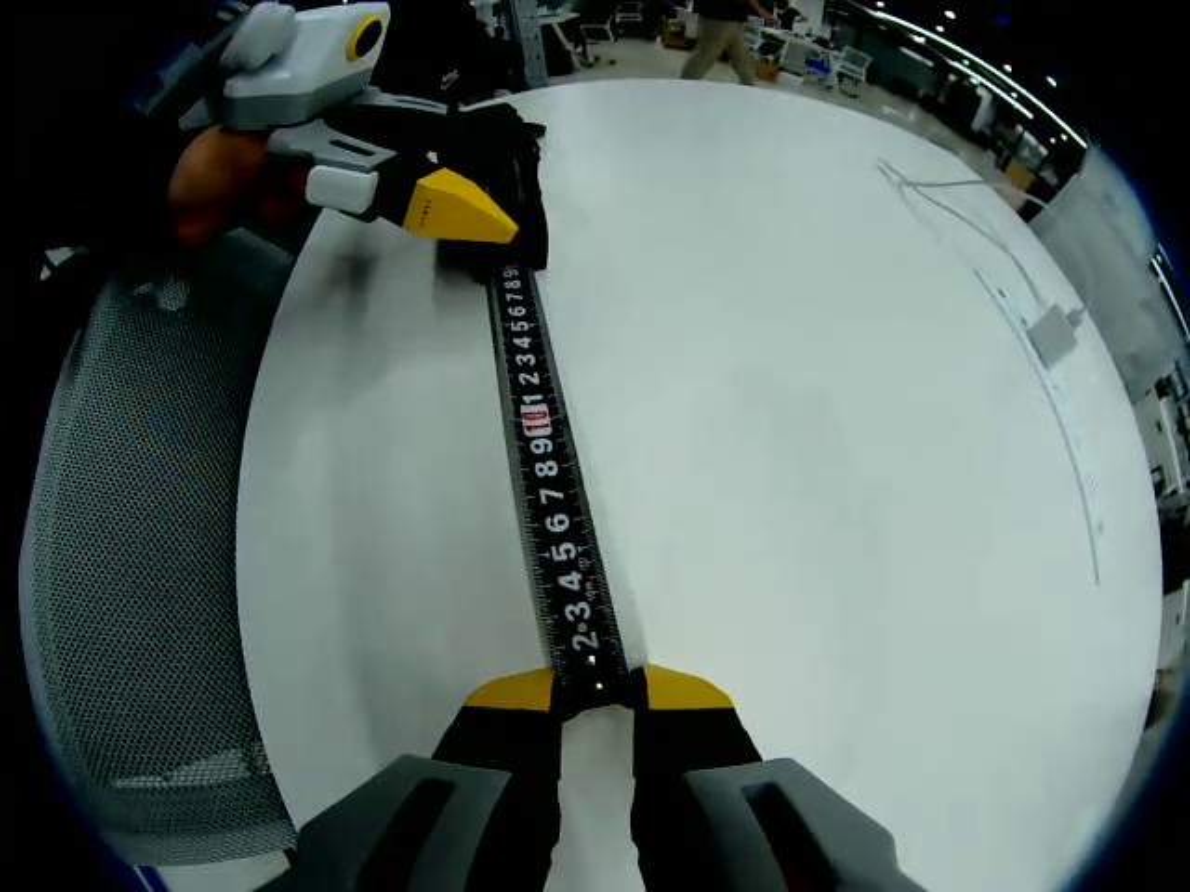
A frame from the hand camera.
[INFO] gripper opening for the tape measure at (577, 614): 22 millimetres
[INFO] depth of the tape measure at (577, 614): 109 millimetres
